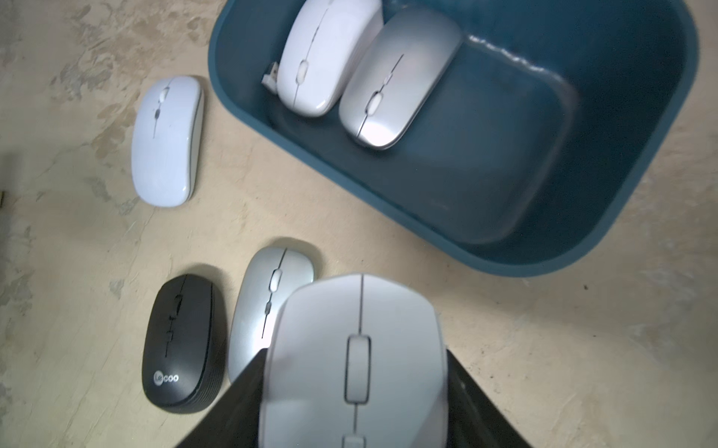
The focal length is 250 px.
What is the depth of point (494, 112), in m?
0.192
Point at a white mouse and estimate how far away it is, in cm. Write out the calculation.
Pixel: (168, 122)
Edges: (132, 136), (199, 144)
Span in the image = sqrt((199 - 132)**2 + (144 - 136)**2) = 67 px
Real span ~ 5.6 cm
Distance from the camera = focal length * real span / span in the image = 250 * 5.6 / 67 = 20.9 cm
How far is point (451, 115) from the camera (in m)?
0.197
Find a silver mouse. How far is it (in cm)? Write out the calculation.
Pixel: (407, 58)
Edges: (364, 55), (427, 96)
Span in the image = sqrt((427 - 364)**2 + (96 - 55)**2) = 75 px
Real span ~ 5.7 cm
Distance from the camera = focal length * real span / span in the image = 250 * 5.7 / 75 = 19.0 cm
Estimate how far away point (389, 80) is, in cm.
18.5
